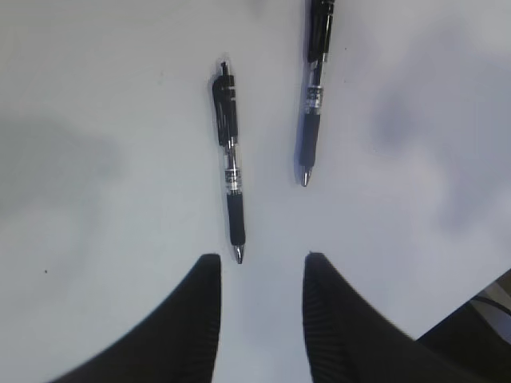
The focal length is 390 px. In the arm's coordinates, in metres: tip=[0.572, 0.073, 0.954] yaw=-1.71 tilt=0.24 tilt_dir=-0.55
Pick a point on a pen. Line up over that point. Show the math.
Pen: at (224, 92)
Going straight down, the gripper lands at: (238, 187)
Error right in the picture ≈ -0.009 m
Error up in the picture ≈ 0.067 m
Picture right, in the arm's axes = (cos(yaw), sin(yaw)) = (cos(-1.71), sin(-1.71)) = (-0.139, -0.990)
Picture up, in the arm's axes = (-sin(yaw), cos(yaw)) = (0.990, -0.139)
Move = error right × picture right + error up × picture up = -0.009 × (-0.139, -0.990) + 0.067 × (0.990, -0.139) = (0.068, 0.000) m
Goal = tip + move = (0.572, 0.073) + (0.068, 0.000) = (0.640, 0.073) m
Length of the move = √(0.068² + 0.000²) = 0.068 m
Lined up before moving (within 0.02 m)? 0.068 ≥ 0.02, so no
